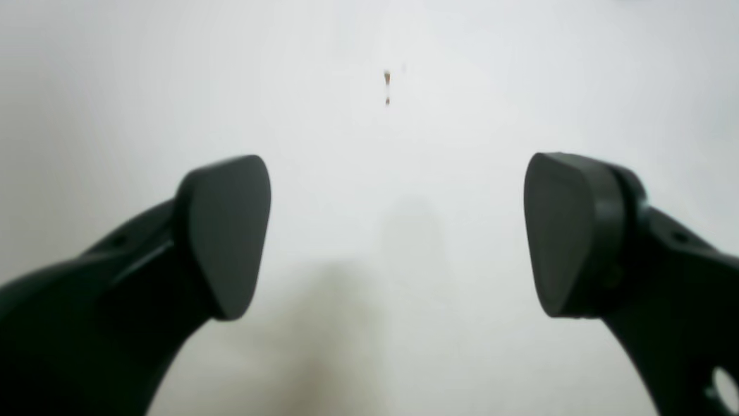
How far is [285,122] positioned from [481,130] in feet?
0.375

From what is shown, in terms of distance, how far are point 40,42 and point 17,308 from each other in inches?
13.91

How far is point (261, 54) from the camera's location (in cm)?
25.2

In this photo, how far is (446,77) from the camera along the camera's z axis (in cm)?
20.9

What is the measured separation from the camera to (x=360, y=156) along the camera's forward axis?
211mm

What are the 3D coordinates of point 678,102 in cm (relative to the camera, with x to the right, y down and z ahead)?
(14.8, -5.1, 16.8)

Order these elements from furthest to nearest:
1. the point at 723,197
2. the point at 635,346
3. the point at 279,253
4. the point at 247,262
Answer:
the point at 279,253 → the point at 723,197 → the point at 247,262 → the point at 635,346

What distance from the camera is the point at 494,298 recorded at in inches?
6.66

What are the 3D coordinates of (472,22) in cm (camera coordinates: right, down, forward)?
(5.9, -10.7, 21.4)

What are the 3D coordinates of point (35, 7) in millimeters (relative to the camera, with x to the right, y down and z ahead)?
(-261, -157, 320)

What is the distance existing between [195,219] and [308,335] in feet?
0.426

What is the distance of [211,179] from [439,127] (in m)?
0.142

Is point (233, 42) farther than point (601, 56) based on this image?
Yes

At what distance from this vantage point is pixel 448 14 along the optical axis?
0.220 meters

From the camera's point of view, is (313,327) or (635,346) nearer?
(635,346)

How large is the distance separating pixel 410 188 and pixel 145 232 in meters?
0.138

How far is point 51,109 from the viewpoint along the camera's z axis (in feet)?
0.944

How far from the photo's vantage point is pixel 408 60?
0.219 m

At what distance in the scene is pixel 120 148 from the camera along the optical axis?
26.3 centimetres

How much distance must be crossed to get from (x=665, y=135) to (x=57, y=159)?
36.2cm

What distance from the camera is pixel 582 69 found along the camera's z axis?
0.612 ft

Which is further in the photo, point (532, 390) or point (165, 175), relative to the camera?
point (165, 175)

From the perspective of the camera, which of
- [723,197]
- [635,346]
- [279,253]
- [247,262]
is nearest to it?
[635,346]
